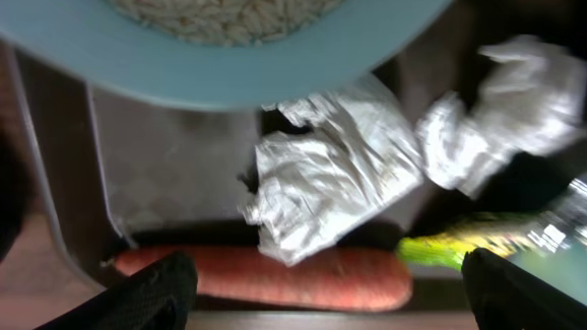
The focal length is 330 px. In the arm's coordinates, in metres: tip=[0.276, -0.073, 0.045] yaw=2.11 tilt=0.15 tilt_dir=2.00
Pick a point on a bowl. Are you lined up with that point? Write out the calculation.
Bowl: at (59, 20)
Going straight down, the gripper lands at: (313, 206)
Offset right in the image ~ -0.056 m
Offset up in the image ~ 0.066 m
Image right, in the arm's axes = (cos(yaw), sin(yaw)) = (cos(2.11), sin(2.11)) = (-0.513, 0.858)
Image up, in the arm's axes = (-sin(yaw), cos(yaw)) = (-0.858, -0.513)
Move = offset right * image right + offset up * image up = -0.056 * (-0.513, 0.858) + 0.066 * (-0.858, -0.513) = (-0.028, -0.082) m
Target = tip + move = (0.276, -0.073) + (-0.028, -0.082) = (0.248, -0.155) m
Length of the move = sqrt((-0.028)**2 + (-0.082)**2) = 0.087 m
Lined up (within 0.02 m)? 0.087 >= 0.02, so no
